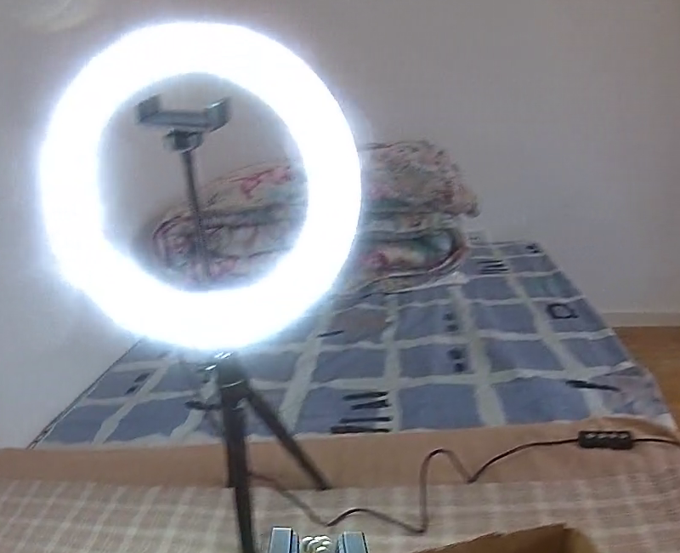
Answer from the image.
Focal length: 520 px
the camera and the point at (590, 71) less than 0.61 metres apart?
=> No.
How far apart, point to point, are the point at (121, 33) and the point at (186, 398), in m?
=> ~1.01 metres.
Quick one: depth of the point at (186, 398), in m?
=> ~0.82 metres.
